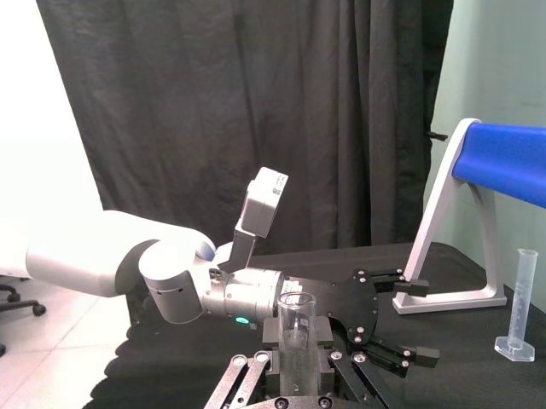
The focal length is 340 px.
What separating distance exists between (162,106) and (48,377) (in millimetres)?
1247

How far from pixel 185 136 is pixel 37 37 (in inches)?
25.26

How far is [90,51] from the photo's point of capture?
113.2 cm

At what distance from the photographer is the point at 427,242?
0.462 meters

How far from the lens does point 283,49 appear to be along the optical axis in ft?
3.468

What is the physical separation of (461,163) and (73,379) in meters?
1.653

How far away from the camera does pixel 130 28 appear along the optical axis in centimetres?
109.9

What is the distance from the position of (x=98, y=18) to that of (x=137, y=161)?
48.3cm

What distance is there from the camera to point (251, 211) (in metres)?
0.256

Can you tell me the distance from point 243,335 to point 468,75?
1026 mm

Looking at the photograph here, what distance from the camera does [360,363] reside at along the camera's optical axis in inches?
5.67

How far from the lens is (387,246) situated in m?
0.712

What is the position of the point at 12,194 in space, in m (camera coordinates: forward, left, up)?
(1.456, 1.155, 0.067)

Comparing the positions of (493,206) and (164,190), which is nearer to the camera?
(493,206)

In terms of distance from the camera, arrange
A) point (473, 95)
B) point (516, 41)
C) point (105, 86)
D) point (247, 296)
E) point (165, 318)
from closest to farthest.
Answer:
point (247, 296) < point (165, 318) < point (516, 41) < point (473, 95) < point (105, 86)

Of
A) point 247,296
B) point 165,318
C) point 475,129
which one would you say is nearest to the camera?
point 247,296

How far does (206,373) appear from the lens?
41.5 centimetres

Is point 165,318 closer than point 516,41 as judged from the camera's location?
Yes

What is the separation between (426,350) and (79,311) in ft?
6.776

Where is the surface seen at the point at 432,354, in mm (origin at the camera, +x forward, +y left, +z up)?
(283, -132, -123)

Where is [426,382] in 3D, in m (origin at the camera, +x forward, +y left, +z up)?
(0.375, -0.170, -0.194)

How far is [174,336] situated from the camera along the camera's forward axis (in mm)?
488

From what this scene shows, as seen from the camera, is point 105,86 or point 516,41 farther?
point 105,86
